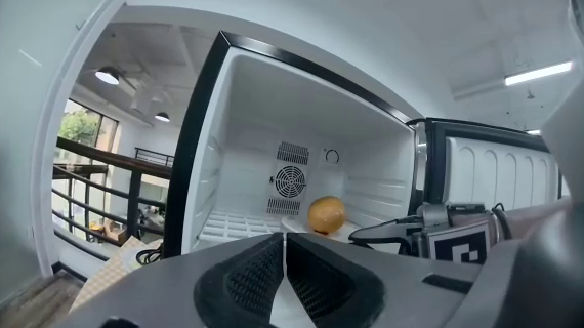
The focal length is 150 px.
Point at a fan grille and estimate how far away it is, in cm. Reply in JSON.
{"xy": [290, 180], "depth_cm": 39.8}
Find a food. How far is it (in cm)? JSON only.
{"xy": [327, 215], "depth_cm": 26.0}
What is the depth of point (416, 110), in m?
1.651
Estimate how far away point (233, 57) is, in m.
0.165
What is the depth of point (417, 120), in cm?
26.8
